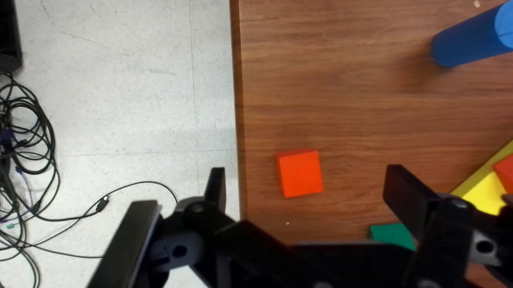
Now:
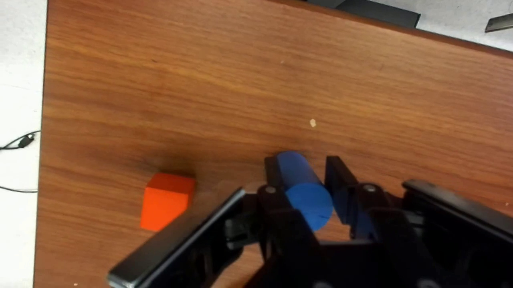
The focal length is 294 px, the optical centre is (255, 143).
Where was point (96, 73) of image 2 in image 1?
[285, 16]
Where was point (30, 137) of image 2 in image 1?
[106, 199]
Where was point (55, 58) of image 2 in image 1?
[249, 12]
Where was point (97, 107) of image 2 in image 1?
[290, 44]
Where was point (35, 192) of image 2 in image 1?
hidden
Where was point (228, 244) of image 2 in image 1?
on the gripper
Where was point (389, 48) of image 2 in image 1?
out of view
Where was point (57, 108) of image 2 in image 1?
[257, 54]
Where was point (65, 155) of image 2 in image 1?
[267, 96]
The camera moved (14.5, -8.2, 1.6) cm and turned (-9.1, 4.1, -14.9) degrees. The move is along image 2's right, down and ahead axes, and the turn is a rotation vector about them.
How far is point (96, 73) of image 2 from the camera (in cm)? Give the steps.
Match in image 1: (285, 16)
Lens distortion: small
Without the rotation = (285, 16) rotated by (9.1, -4.1, 14.9) degrees = (306, -31)
Shift in x = 306 - 96 = 210 px
Pixels from centre = 306 - 255 = 51 px
Depth = (focal length * move right - pixels from centre * move ahead) / shift = (294 * 14.5 - 51 * 1.6) / 210 = (4263 - 81.6) / 210 = 4181.4 / 210 = 19.9 cm
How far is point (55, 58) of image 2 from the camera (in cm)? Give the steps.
Match in image 1: (249, 12)
Lens distortion: small
Without the rotation = (249, 12) rotated by (9.1, -4.1, 14.9) degrees = (270, -48)
Shift in x = 270 - 55 = 215 px
Pixels from centre = 270 - 255 = 15 px
Depth = (focal length * move right - pixels from centre * move ahead) / shift = (294 * 14.5 - 15 * 1.6) / 215 = (4263 - 24) / 215 = 4239 / 215 = 19.7 cm
